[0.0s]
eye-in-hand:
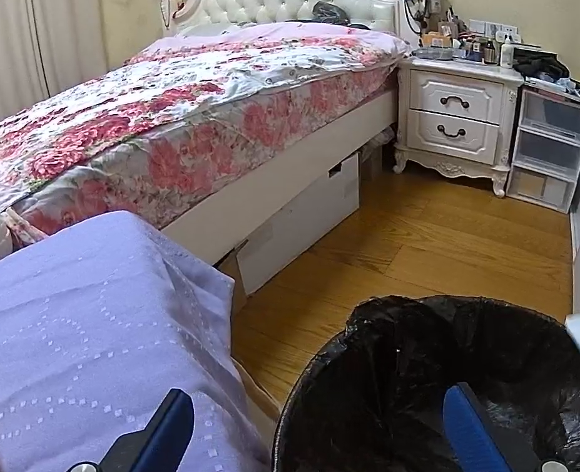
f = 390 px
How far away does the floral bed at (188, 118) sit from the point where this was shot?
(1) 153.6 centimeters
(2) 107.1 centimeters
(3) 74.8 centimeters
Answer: 3
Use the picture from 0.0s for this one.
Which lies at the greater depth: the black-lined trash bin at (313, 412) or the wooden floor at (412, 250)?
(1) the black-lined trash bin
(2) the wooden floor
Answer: 2
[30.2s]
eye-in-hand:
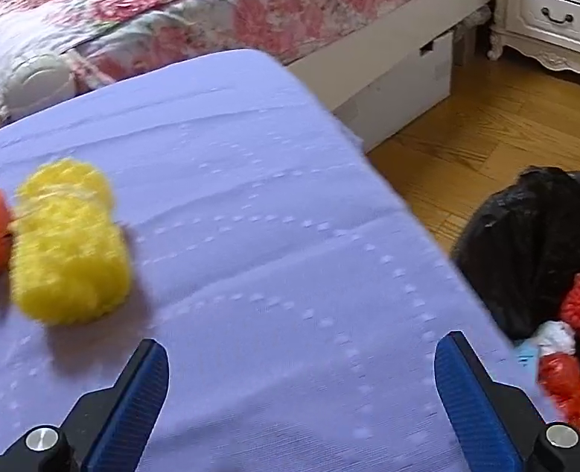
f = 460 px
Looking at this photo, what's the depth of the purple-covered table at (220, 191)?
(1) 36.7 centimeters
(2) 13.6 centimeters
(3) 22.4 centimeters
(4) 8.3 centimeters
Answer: 3
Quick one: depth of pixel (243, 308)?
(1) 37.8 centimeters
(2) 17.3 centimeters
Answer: 2
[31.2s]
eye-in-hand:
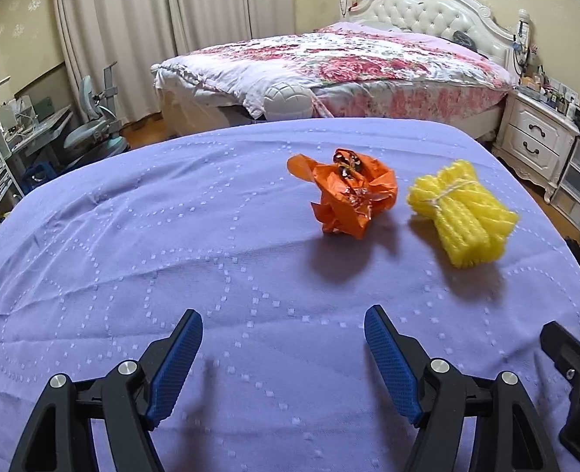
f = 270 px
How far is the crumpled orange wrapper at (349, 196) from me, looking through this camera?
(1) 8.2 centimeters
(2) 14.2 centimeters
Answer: 2
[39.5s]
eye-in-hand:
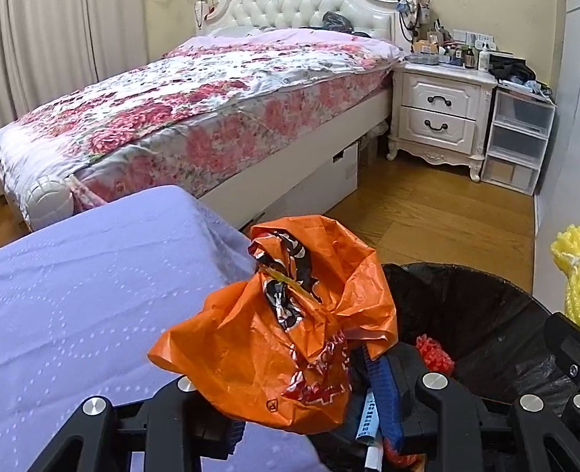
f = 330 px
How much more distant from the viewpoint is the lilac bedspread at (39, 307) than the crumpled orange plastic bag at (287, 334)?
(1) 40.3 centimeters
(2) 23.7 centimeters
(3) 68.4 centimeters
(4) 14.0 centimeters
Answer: 4
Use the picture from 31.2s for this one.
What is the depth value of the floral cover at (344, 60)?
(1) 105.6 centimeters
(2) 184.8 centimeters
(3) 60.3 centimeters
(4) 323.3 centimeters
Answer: 3
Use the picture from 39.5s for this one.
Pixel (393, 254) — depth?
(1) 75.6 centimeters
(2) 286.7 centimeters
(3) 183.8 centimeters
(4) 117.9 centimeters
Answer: 4
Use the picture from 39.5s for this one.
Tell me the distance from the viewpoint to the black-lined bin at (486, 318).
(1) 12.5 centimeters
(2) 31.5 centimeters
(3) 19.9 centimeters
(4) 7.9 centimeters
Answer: 2
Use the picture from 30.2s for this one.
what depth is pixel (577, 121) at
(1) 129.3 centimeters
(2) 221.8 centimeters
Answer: 1
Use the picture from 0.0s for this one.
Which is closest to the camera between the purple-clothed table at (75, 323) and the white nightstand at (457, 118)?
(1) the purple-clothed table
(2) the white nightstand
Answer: 1
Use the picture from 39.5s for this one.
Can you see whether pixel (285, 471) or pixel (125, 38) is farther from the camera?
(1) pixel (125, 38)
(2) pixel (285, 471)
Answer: 1
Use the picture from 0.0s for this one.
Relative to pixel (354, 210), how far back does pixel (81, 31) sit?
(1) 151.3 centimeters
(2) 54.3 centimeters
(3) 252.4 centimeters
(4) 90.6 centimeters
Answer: 4
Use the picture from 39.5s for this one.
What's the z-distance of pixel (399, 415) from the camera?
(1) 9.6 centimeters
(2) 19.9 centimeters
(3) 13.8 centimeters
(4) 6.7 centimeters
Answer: 4
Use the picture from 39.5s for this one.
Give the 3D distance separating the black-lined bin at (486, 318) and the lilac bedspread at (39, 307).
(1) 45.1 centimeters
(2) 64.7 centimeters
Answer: 1
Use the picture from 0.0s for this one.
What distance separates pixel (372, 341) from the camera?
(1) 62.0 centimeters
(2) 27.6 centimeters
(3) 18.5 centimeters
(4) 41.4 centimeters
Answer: 2
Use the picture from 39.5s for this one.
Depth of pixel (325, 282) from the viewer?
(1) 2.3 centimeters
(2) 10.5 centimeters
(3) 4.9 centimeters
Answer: 2
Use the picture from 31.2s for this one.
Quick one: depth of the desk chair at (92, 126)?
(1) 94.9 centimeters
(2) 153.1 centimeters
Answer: 2
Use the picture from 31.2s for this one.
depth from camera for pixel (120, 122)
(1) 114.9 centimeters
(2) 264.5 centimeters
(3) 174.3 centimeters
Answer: 3
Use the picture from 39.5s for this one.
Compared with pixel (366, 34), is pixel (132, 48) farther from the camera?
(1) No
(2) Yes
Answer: 2
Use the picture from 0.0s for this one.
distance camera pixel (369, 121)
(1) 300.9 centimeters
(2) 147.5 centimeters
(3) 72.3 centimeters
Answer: 2
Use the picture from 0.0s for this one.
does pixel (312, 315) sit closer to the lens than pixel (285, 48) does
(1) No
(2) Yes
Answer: 2
